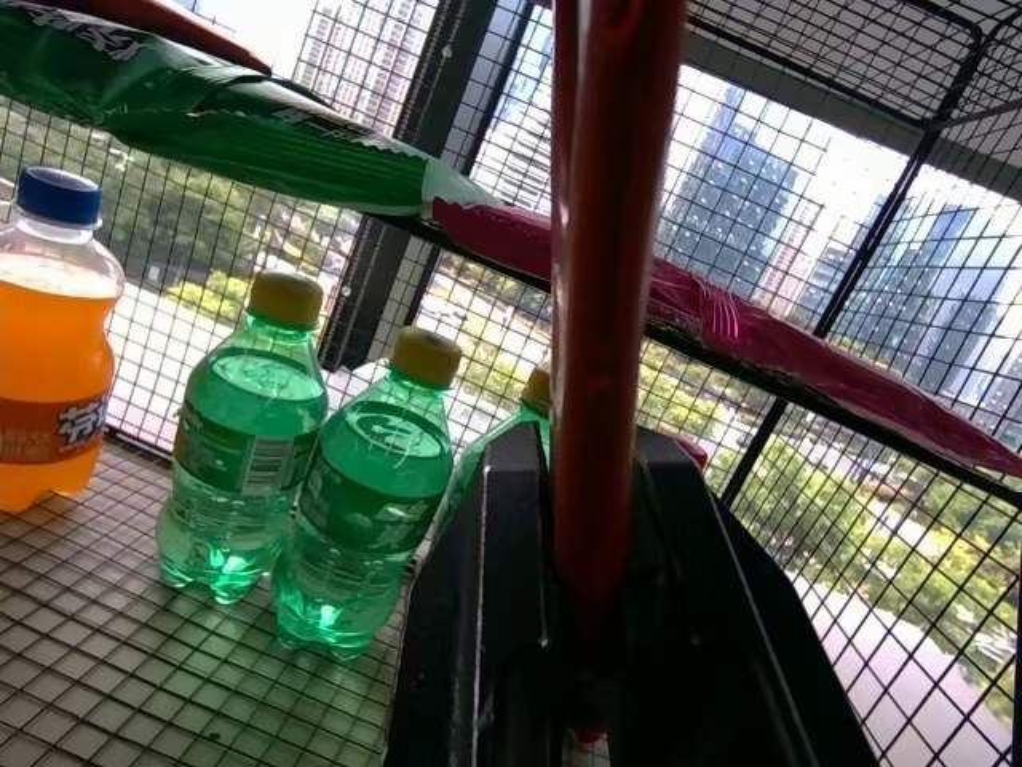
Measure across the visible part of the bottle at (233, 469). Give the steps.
True size ≈ 15.4 cm
Edge pixels: (197, 582), (296, 276)
Apparent size = √((296 - 197)² + (582 - 276)²) = 322 px
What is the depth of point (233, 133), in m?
0.126
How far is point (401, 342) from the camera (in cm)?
27.4
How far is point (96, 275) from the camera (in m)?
0.287
